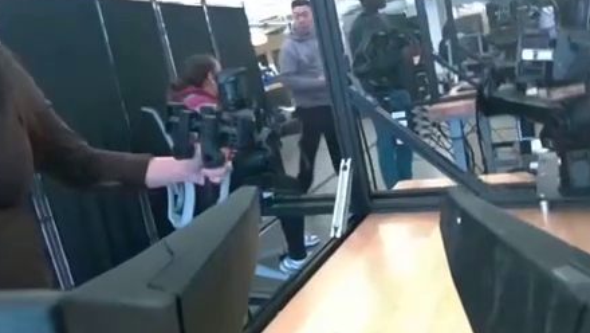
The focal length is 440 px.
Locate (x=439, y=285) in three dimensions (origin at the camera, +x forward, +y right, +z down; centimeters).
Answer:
(53.7, 17.8, 14.6)

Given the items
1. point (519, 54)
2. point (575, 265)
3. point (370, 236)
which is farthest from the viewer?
point (370, 236)

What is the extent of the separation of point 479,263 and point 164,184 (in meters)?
0.681

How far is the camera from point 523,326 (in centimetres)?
7.2

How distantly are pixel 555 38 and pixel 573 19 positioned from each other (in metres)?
0.035

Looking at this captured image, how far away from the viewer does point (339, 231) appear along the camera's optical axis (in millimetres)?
774

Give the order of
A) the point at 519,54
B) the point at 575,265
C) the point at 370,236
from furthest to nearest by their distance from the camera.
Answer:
the point at 370,236 → the point at 519,54 → the point at 575,265

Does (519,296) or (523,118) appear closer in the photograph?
(519,296)

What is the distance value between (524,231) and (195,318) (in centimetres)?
6.0

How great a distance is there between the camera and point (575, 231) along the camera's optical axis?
575mm

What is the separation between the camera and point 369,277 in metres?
0.600

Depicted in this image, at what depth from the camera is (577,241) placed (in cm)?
55.2

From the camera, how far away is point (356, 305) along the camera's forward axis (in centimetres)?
54.0

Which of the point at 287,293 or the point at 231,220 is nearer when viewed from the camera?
the point at 231,220

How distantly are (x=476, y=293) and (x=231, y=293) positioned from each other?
4.9 cm

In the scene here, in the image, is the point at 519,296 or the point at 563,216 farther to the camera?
the point at 563,216

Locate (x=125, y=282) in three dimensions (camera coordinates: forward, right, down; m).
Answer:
(0.064, -0.024, 0.017)

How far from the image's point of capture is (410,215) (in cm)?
78.3

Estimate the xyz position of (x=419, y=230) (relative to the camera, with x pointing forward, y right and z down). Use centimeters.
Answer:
(70.9, 20.3, 10.3)

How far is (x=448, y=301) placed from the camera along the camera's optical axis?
498 mm

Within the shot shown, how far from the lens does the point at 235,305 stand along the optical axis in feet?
0.291

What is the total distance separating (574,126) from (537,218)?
0.144 m

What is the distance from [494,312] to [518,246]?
16 mm
